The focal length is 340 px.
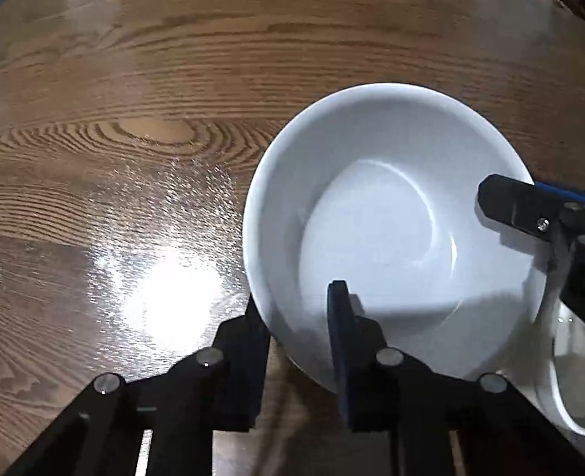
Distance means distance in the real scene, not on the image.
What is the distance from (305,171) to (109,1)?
0.890ft

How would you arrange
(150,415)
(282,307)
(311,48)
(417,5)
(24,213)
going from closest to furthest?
1. (150,415)
2. (282,307)
3. (24,213)
4. (311,48)
5. (417,5)

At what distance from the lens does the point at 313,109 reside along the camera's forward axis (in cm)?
12.4

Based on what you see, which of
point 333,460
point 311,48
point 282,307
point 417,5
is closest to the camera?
point 282,307

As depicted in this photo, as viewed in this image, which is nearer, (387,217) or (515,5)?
(387,217)

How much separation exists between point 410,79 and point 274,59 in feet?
0.304

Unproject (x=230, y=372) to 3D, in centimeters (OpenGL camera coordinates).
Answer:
(-1.6, -3.4, -8.1)

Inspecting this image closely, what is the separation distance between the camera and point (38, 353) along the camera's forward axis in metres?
0.144

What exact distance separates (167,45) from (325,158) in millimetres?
159

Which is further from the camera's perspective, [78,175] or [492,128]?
[78,175]

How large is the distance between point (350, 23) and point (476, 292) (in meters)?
0.207

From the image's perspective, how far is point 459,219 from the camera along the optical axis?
0.491ft

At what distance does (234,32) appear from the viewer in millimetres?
210

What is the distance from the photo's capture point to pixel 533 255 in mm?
114

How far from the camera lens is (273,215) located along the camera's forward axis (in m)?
0.124

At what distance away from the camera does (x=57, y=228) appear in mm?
164

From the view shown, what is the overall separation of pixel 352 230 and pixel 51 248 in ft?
0.548

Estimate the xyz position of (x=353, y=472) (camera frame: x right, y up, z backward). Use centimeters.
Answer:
(2.8, -11.5, -13.6)

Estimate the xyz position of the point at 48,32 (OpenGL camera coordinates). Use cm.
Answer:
(-23.4, 18.4, -21.5)

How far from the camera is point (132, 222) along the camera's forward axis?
16.8cm

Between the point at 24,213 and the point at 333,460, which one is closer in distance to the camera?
the point at 333,460

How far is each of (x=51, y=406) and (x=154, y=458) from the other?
14.6cm

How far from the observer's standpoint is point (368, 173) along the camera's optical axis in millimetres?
158
